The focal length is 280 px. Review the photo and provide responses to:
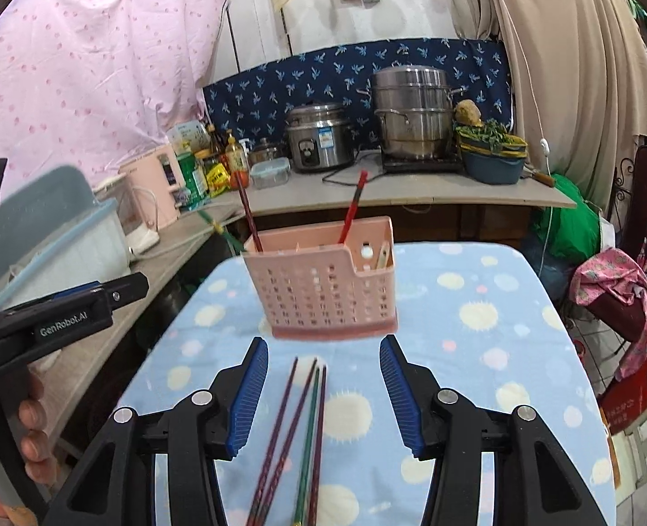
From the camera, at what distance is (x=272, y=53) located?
1.066 meters

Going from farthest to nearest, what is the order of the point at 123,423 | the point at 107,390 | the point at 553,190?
the point at 553,190 > the point at 107,390 > the point at 123,423

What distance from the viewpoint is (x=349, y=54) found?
94.1 centimetres

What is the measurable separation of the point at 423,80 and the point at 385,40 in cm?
43.3

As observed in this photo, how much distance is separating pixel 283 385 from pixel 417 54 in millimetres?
1266

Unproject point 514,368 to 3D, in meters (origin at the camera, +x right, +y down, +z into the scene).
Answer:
(0.237, 0.128, 0.268)

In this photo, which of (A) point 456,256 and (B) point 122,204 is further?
(B) point 122,204

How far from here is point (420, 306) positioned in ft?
1.313

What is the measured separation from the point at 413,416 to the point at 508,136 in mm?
885

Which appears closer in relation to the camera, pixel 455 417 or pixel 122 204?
pixel 455 417

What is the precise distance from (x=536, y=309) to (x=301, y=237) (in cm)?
37.6

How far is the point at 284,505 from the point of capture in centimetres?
19.4

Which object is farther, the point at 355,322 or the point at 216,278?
the point at 216,278

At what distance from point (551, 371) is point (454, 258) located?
0.286m

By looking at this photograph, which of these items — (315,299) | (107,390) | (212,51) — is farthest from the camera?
(212,51)

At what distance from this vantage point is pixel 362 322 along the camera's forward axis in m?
0.361

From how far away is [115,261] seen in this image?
0.470 meters

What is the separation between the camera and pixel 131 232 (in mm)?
619

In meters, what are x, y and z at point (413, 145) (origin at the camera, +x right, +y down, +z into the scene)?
(0.292, -0.382, 0.817)

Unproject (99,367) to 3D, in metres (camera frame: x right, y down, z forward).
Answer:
(-0.366, 0.165, 0.320)

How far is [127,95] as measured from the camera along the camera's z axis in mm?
688

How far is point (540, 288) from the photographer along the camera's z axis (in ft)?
1.221

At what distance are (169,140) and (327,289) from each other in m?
1.140
